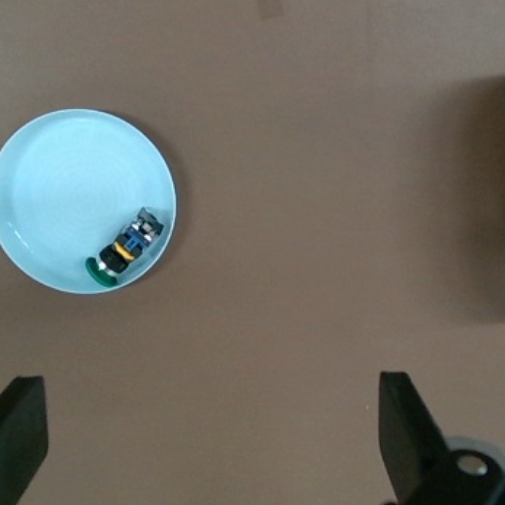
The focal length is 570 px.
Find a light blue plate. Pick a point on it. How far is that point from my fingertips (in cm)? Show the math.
Where the fingertips would meet: pixel (216, 383), depth ≈ 16.4 cm
Light blue plate: pixel (77, 172), depth ≈ 56.2 cm
Forward = object depth - fingertip depth = 56.2 - 16.4 = 39.8 cm
Right of the fingertips ≈ -16.3 cm
Down from the fingertips ≈ -6.1 cm
Distance = √(forward² + right² + down²) = √(39.8² + (-16.3)² + (-6.1)²) = 43.4 cm
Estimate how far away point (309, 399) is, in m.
0.599
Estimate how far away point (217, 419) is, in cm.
60.2
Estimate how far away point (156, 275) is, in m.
0.580
